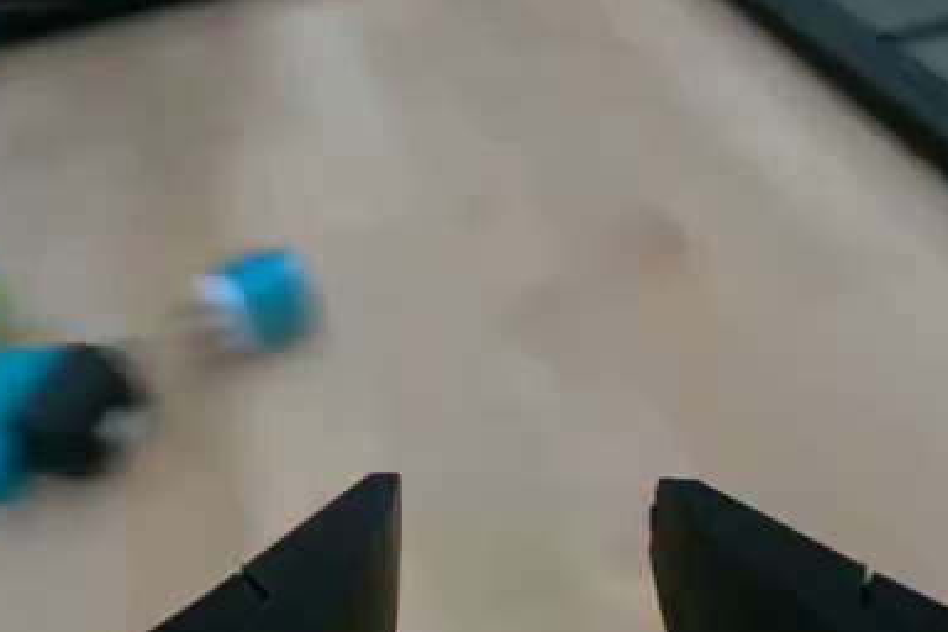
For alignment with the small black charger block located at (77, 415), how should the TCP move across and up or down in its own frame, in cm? left by 13.4 cm, down by 5.2 cm
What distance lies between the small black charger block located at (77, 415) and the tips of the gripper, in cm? 20.7 cm
